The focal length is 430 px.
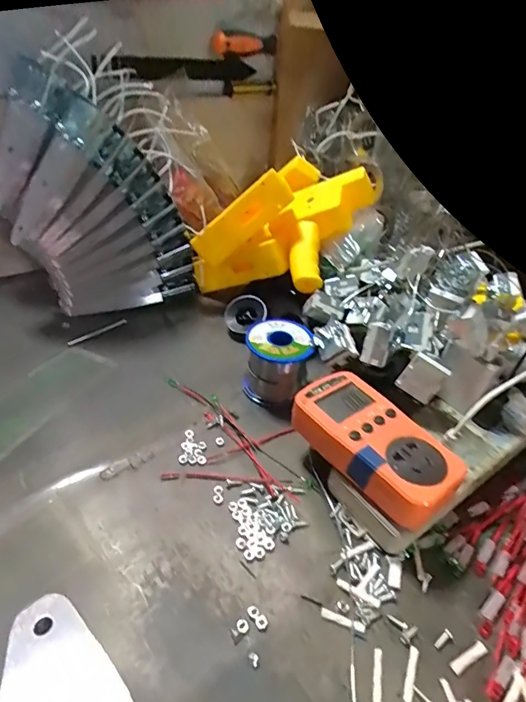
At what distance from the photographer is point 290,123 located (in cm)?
67.2

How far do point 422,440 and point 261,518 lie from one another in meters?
0.135

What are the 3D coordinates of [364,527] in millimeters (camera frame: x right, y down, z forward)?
(76, 133, 326)

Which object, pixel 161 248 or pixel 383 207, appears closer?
pixel 161 248

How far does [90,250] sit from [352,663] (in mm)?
436

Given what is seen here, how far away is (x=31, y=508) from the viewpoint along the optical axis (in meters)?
0.313

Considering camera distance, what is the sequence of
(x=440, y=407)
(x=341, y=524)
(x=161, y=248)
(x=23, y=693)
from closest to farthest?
(x=23, y=693), (x=341, y=524), (x=440, y=407), (x=161, y=248)

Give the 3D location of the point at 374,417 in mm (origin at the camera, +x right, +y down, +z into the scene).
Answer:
(86, 51, 333)

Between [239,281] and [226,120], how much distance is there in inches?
10.04

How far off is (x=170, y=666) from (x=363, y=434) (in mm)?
190

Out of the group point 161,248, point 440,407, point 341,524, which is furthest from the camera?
point 161,248

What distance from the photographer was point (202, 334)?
515 mm

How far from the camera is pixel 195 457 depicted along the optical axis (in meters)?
0.372

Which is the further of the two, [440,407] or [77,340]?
[77,340]

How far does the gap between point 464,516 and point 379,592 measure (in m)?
0.099

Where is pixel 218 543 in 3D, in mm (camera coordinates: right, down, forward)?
(-32, 140, 315)

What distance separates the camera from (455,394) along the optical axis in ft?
1.294

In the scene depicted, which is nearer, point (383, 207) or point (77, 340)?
point (77, 340)

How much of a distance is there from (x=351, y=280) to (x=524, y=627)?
33.6cm

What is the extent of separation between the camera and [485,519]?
0.342 meters

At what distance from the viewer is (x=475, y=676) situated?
26.1cm

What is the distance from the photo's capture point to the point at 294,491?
350 millimetres

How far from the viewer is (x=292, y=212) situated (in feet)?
1.754
